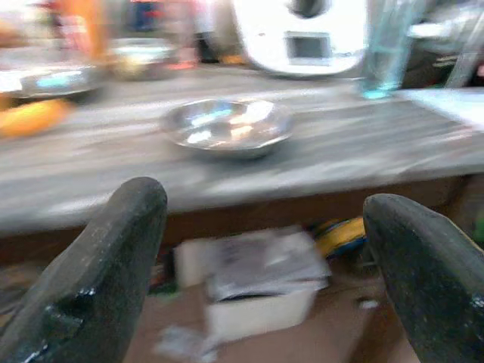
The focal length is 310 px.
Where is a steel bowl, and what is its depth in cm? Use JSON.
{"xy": [246, 128], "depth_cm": 39.7}
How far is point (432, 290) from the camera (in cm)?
6.7
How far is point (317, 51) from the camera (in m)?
0.674
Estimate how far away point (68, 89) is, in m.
0.450
